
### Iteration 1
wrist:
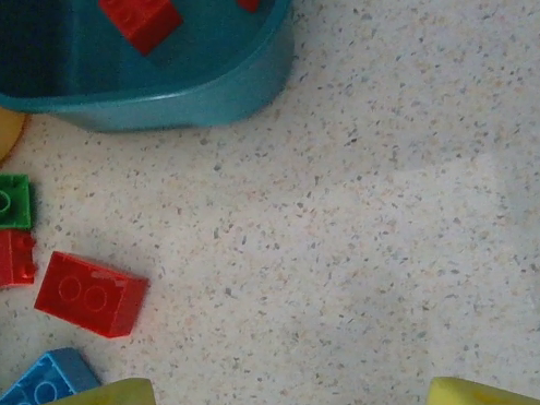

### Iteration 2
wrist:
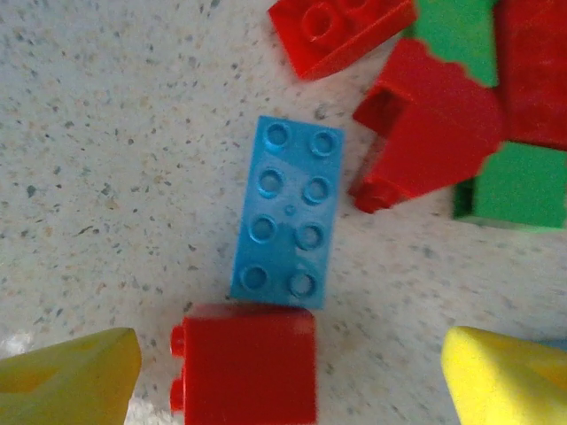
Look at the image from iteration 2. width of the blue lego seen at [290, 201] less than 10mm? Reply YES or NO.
NO
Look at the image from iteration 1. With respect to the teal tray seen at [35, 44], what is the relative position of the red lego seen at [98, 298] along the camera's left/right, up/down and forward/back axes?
Right by 46mm, down by 139mm, back by 22mm
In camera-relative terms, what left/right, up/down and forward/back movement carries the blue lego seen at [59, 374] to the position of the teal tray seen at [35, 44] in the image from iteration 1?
Left by 21mm, up by 181mm, forward by 14mm
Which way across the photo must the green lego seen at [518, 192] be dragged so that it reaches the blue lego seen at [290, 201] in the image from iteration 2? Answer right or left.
Left
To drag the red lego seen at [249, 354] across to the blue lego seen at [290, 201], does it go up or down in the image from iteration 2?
Up
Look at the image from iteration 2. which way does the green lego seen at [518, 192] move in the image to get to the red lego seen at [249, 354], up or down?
Down
